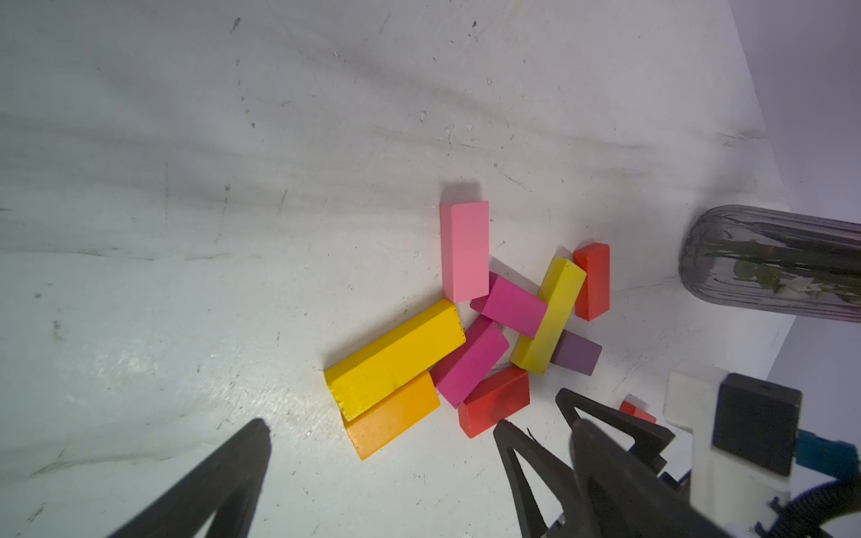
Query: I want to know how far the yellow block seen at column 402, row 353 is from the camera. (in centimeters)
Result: 18.6cm
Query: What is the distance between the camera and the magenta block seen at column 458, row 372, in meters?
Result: 0.209m
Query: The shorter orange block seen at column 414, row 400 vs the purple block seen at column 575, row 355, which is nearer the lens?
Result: the shorter orange block
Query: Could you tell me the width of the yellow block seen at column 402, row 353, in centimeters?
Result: 3.2cm
